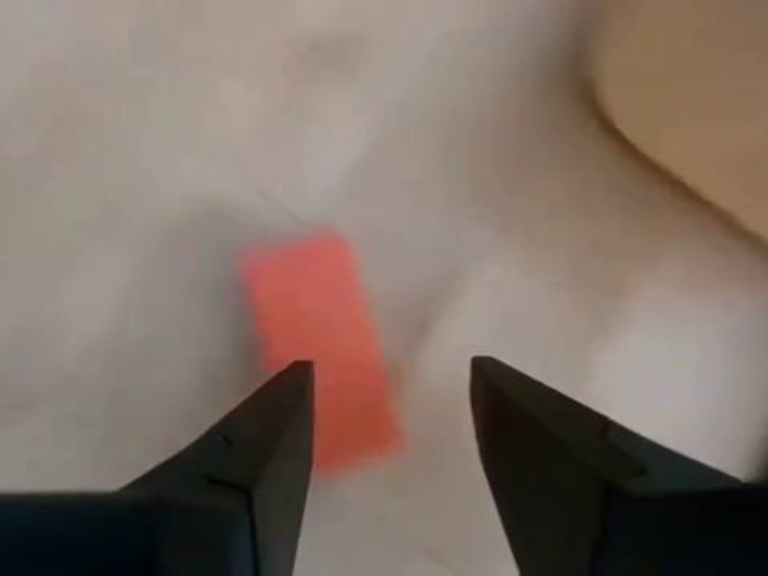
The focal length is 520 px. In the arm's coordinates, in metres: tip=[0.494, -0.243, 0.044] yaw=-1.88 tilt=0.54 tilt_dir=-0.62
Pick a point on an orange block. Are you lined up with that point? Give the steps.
Orange block: at (312, 320)
Spot straight below the gripper: (358, 376)
Error right in the picture ≈ -0.012 m
Error up in the picture ≈ 0.014 m
Picture right, in the arm's axes = (cos(yaw), sin(yaw)) = (cos(-1.88), sin(-1.88)) = (-0.304, -0.953)
Picture up, in the arm's axes = (-sin(yaw), cos(yaw)) = (0.953, -0.304)
Move = error right × picture right + error up × picture up = -0.012 × (-0.304, -0.953) + 0.014 × (0.953, -0.304) = (0.017, 0.007) m
New position = tip + move = (0.494, -0.243) + (0.017, 0.007) = (0.511, -0.236) m
Length of the move = √(0.017² + 0.007²) = 0.018 m
Lined up (within 0.02 m)? 0.018 < 0.02, so yes
